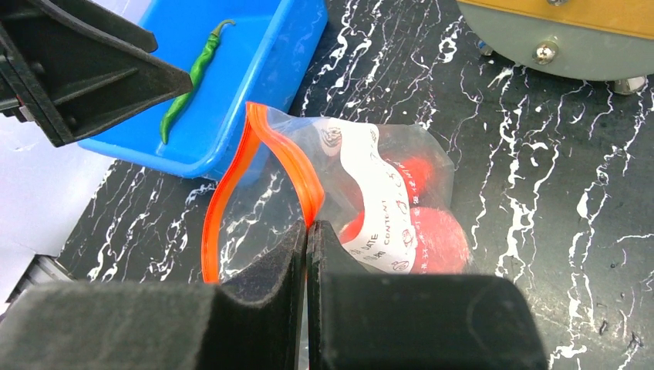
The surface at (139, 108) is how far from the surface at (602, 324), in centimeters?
40.5 centimeters

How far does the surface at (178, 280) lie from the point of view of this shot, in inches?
19.2 inches

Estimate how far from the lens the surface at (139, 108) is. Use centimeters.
20.2 centimeters

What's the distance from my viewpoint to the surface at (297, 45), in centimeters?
48.8 centimeters

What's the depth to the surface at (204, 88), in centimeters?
62.2 centimeters

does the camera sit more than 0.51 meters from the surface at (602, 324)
no

